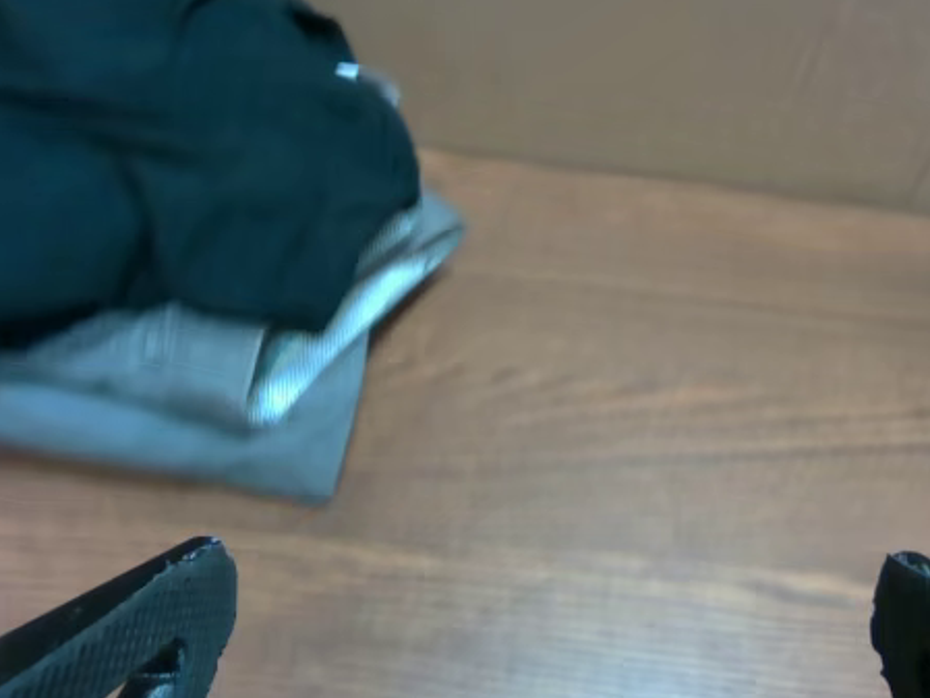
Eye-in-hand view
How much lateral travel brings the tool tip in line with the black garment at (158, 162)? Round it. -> Estimate: 18 cm to the left.
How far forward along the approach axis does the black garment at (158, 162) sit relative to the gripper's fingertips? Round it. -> Around 23 cm forward.
